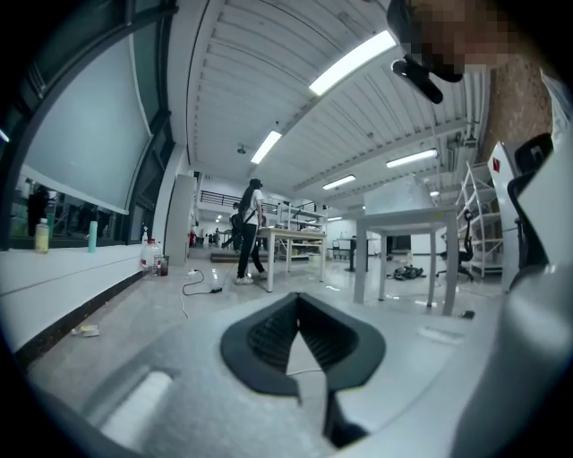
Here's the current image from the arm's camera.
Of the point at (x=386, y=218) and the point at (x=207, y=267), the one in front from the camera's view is the point at (x=386, y=218).
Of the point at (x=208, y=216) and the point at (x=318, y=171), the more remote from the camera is the point at (x=208, y=216).
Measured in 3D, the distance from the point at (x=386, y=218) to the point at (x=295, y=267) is 2.64 m.
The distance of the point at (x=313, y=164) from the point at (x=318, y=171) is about 0.39 m.
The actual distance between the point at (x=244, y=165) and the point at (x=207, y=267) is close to 2.87 m.
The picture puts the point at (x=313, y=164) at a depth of 3.43 m.
